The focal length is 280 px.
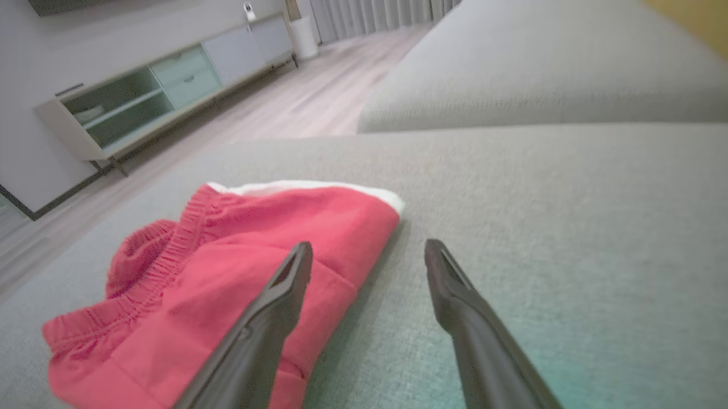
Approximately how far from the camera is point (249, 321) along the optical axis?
7.1 cm

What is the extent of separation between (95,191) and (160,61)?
92.0 centimetres

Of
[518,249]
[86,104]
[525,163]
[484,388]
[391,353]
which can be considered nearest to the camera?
[484,388]

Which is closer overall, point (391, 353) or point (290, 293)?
point (290, 293)

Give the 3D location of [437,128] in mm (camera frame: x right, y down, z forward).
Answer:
(117, -159, 447)

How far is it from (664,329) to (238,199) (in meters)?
0.216

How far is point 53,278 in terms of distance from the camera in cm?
28.0

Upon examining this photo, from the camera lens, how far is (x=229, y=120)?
6.577 ft

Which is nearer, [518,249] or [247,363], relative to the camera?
[247,363]

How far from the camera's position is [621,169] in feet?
0.576

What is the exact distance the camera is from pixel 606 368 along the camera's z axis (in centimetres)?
10.0

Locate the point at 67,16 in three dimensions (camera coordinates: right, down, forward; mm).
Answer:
(-1749, -1246, 1509)

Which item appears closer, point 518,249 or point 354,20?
point 518,249

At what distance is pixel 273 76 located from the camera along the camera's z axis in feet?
9.362

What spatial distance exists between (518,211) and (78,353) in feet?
0.798

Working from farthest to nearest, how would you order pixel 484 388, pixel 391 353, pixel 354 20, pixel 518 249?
pixel 354 20 → pixel 518 249 → pixel 391 353 → pixel 484 388

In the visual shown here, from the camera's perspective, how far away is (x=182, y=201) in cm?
31.4

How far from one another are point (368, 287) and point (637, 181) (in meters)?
0.175

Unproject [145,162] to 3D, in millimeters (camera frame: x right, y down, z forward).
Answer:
(-1416, -420, 1780)

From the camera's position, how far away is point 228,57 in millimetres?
2158

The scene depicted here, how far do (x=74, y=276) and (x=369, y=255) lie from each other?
0.316 m

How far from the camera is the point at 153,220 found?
0.303 metres

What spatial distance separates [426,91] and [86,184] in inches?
91.12
